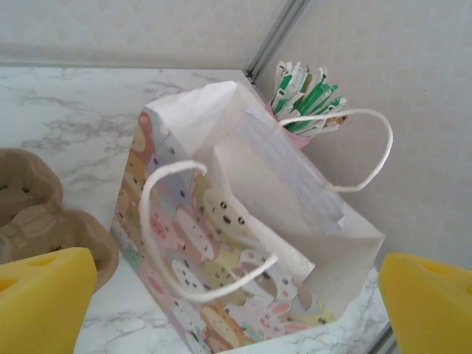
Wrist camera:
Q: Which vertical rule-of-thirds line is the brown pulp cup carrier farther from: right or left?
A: Right
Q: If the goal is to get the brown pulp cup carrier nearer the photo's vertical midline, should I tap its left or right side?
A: Left
